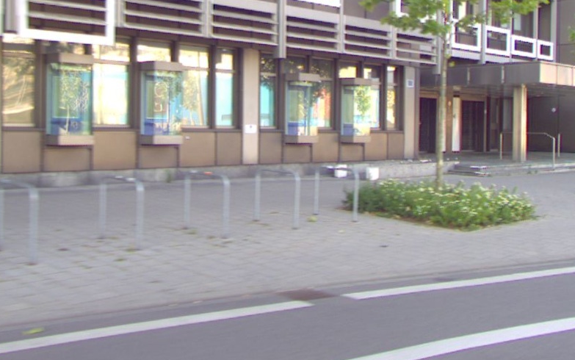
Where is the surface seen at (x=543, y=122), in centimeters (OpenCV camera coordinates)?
(1223, -275, 3703)

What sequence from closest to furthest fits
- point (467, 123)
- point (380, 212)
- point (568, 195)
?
point (380, 212), point (568, 195), point (467, 123)

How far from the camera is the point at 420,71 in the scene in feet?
82.8

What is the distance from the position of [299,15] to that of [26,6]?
9.09 metres

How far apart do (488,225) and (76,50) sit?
30.5 ft

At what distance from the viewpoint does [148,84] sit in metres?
17.0

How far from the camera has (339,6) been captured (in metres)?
20.4

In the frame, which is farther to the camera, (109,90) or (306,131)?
(306,131)

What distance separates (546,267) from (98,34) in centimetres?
960

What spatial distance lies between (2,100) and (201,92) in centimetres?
555

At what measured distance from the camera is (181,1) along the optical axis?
1622 cm

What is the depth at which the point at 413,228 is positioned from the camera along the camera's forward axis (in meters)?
11.6

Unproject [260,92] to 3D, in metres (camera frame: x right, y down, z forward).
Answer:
(-0.76, -2.29, 19.68)

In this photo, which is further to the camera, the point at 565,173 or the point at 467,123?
the point at 467,123

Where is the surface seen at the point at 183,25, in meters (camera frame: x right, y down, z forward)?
(-2.57, -3.65, 17.57)

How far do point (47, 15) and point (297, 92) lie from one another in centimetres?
866

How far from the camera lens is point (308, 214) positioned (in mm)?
12565

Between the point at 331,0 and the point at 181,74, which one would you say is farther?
the point at 331,0

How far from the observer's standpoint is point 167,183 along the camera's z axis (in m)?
16.2

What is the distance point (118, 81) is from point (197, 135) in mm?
2493

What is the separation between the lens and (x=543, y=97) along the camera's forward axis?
37.0m

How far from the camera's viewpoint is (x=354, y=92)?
2265 centimetres

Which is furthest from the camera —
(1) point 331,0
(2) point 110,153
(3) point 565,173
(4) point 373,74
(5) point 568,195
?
(4) point 373,74
